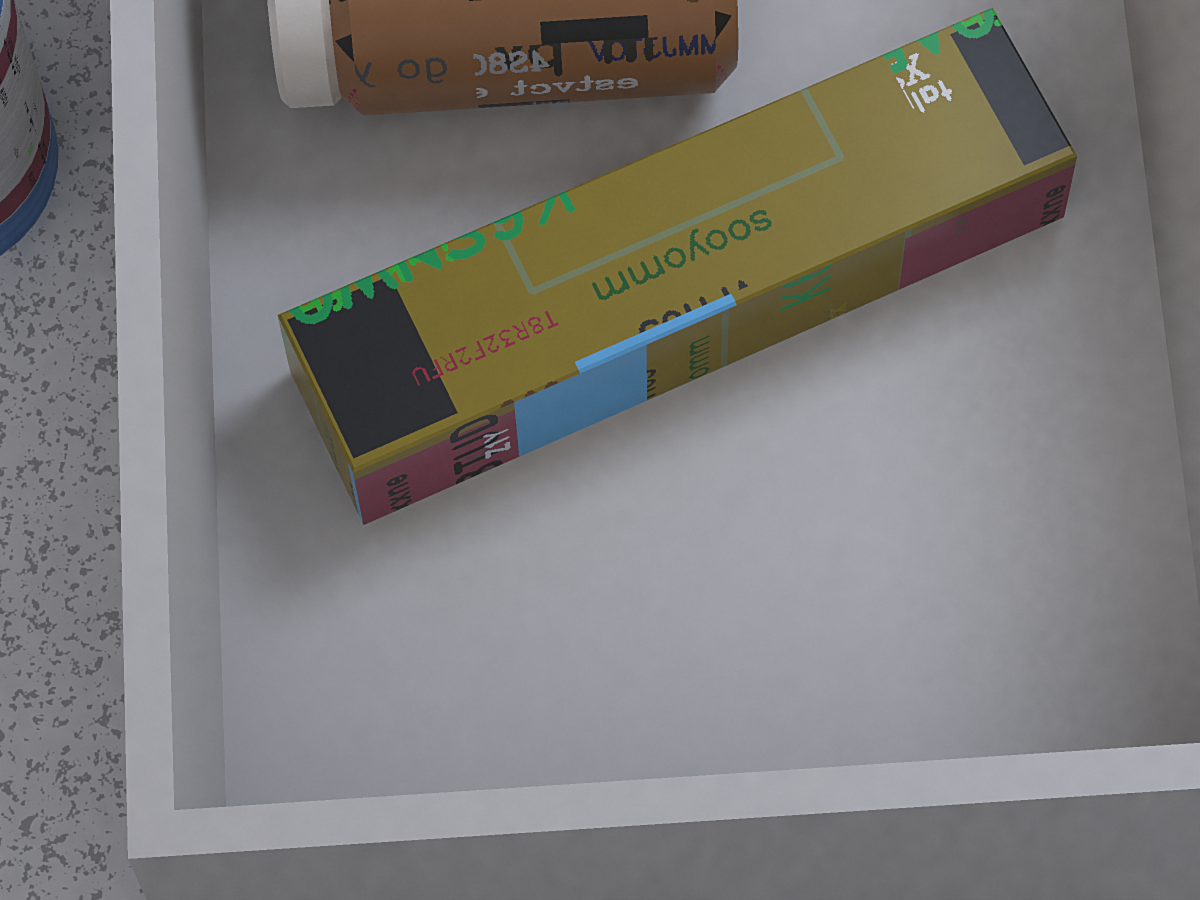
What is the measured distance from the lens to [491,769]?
977 mm

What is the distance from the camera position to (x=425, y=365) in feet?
3.20

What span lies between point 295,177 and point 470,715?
152 mm

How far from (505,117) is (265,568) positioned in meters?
0.14

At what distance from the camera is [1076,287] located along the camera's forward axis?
1.02m

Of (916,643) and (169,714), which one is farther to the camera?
(916,643)

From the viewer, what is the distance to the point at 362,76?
99.4 cm

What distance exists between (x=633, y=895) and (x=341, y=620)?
0.422 ft

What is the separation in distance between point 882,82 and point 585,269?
8.9cm

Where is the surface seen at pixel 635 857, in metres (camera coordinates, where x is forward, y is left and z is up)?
(0.873, -0.008, -0.088)

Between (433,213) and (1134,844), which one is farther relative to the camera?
(433,213)

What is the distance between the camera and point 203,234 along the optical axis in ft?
3.33

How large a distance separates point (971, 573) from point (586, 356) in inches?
4.33

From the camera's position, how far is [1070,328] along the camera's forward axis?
101.7cm

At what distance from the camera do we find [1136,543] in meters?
1.00

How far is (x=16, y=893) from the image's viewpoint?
0.97 metres

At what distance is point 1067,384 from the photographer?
1.01 meters

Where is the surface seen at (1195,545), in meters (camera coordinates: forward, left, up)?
(0.989, -0.146, -0.023)

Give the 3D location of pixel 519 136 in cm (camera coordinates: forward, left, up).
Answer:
(104.0, 2.1, 8.1)

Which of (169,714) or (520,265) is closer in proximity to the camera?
(169,714)

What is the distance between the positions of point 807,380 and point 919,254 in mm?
42
